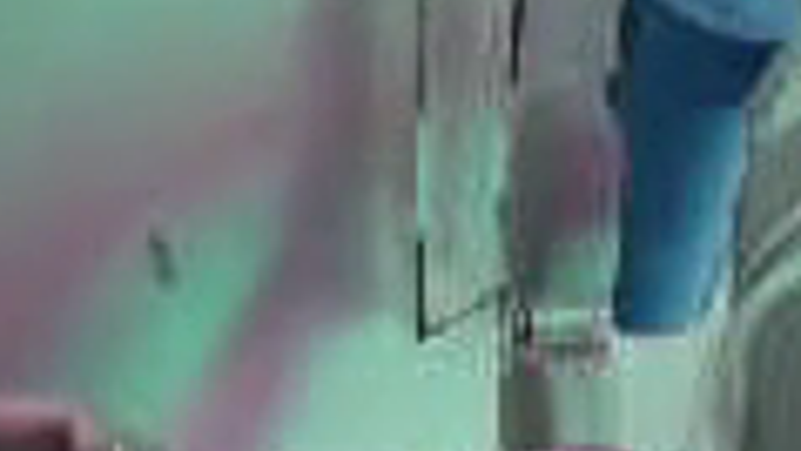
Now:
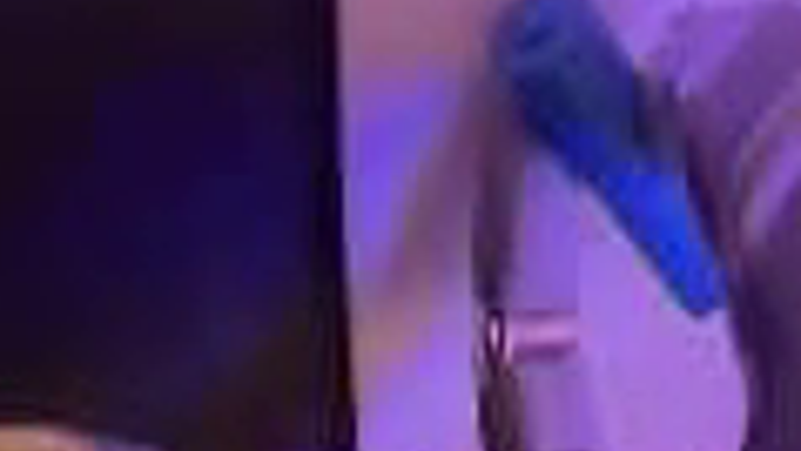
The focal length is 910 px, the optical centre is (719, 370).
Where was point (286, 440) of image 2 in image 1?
out of view
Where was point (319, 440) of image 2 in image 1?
out of view
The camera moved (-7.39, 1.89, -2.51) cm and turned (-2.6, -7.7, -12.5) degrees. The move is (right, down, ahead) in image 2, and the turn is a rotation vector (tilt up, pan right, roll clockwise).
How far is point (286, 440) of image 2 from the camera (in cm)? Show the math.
Same point in image 1: out of view, so can't triangulate
Depth ≈ 15.4 cm
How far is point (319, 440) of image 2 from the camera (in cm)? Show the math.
Same point in image 1: out of view, so can't triangulate
Depth ≈ 15.9 cm
